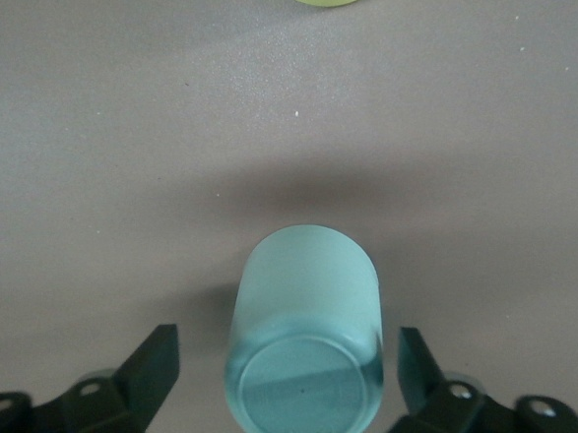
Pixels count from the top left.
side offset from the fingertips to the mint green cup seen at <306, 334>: 0.3 in right
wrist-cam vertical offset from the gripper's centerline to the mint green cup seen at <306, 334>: 0.8 in up
